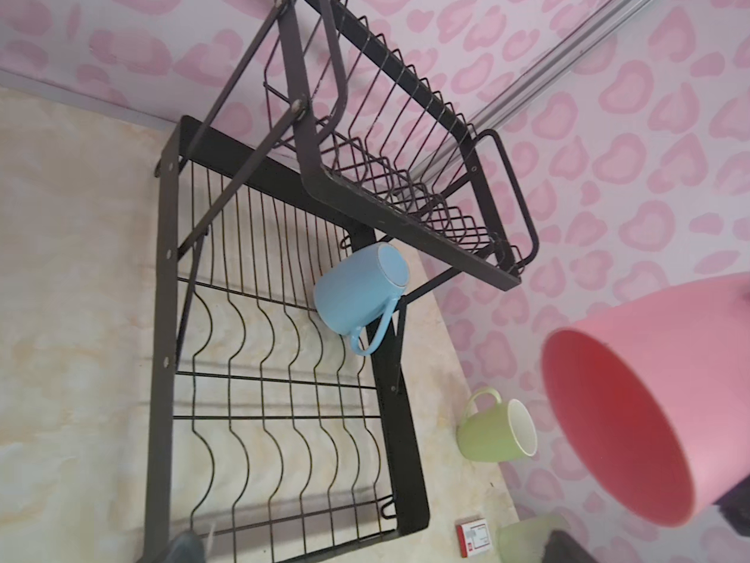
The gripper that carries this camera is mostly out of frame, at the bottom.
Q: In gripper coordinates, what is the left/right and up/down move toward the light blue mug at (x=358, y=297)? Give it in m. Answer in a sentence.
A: It's 0.015 m to the left and 0.097 m down in the gripper's frame.
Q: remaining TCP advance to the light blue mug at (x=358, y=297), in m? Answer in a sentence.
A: Projected onto the approach axis, the distance from the fingertips to the light blue mug at (x=358, y=297) comes to 0.370 m.
